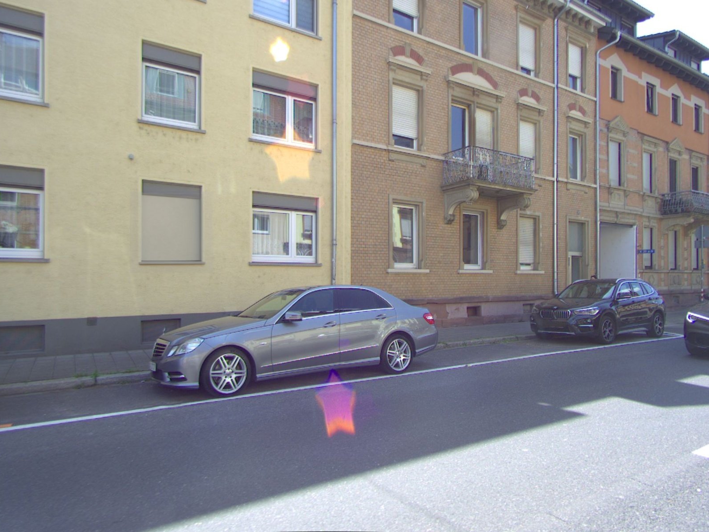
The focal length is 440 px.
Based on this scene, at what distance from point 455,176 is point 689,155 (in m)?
17.1

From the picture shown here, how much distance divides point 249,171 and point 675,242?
71.6ft

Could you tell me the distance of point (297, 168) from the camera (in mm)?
10689

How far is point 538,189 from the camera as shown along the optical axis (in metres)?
16.1

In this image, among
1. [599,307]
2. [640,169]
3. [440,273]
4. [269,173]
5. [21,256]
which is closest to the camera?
[21,256]

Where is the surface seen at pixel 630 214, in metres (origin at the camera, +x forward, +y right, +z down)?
(19.46, 11.84, -2.11)

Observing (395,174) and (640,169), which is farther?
(640,169)

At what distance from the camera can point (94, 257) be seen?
26.9ft

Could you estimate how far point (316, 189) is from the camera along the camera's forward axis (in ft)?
36.1

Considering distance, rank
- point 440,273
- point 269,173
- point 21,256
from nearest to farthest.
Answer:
point 21,256 < point 269,173 < point 440,273

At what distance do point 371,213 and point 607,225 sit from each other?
13788mm

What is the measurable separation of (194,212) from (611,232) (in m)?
18.4

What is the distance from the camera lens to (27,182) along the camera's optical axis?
25.2ft

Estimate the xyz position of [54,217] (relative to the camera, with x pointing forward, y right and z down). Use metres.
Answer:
(7.85, -5.59, -0.87)

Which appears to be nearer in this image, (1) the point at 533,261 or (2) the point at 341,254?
(2) the point at 341,254

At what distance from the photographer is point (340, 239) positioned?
11.4 m

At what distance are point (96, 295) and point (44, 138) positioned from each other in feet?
9.61

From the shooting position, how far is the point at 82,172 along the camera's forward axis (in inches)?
319

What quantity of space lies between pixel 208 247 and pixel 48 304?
124 inches

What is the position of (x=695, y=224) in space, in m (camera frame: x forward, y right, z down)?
(19.90, 14.86, -1.71)

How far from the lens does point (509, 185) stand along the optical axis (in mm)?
13387

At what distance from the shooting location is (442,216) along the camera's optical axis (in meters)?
13.3

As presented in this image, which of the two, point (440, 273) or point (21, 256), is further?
point (440, 273)
